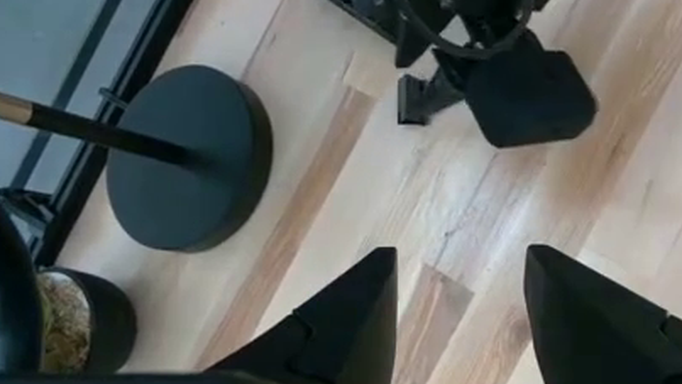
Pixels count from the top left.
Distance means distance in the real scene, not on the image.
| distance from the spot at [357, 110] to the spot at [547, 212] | 6.3 inches |
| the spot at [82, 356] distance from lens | 16.7 inches |
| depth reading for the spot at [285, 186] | 17.0 inches |
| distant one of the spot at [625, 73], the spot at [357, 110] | The spot at [357, 110] |
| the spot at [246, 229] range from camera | 17.5 inches |
